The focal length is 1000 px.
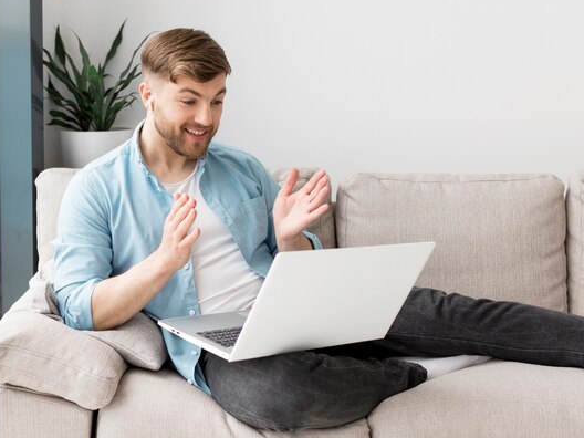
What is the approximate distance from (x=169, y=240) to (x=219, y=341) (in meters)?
0.23

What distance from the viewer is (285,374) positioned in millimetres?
1990

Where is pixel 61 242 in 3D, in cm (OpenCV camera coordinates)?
(-52, 5, 223)

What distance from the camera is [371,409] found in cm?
209

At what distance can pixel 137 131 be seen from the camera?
2.38 m

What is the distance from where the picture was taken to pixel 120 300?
6.96ft

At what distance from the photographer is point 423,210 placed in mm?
2698

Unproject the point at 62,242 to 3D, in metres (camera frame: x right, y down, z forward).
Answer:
(-0.52, 0.05, 2.23)

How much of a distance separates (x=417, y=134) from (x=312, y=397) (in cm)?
156

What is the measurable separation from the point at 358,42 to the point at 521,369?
1416 millimetres

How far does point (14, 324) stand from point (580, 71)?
82.0 inches

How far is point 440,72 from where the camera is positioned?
130 inches

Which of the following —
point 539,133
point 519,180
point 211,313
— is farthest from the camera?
point 539,133

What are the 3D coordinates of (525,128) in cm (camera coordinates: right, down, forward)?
(78, -30, 332)

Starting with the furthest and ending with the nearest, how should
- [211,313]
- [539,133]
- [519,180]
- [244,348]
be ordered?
[539,133]
[519,180]
[211,313]
[244,348]

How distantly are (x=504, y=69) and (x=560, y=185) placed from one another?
66 cm

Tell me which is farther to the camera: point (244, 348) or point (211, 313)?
point (211, 313)

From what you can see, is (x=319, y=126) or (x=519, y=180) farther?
(x=319, y=126)

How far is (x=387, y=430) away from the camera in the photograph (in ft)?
6.68

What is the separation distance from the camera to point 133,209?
2.28 meters

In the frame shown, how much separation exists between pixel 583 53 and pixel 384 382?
5.41 ft

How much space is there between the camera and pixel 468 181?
2.76 m
